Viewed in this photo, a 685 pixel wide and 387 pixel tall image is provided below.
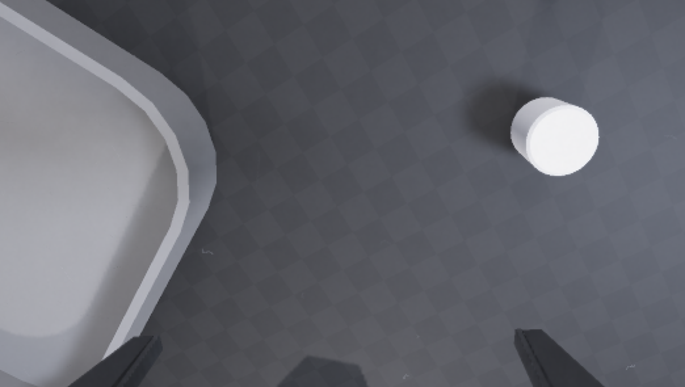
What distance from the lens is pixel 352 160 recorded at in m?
0.179

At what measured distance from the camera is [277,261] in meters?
0.195

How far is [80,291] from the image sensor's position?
8.10 inches

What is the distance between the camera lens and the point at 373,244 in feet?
0.616

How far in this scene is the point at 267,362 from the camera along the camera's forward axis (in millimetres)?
210

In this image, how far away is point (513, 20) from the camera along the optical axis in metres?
0.160

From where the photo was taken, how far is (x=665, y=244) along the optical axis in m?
0.175

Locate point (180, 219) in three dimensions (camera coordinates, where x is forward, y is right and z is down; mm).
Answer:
(166, -55, 9)

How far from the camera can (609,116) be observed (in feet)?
0.539

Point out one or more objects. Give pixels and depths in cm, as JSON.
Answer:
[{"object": "cylinder", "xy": [554, 135], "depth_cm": 14.5}]
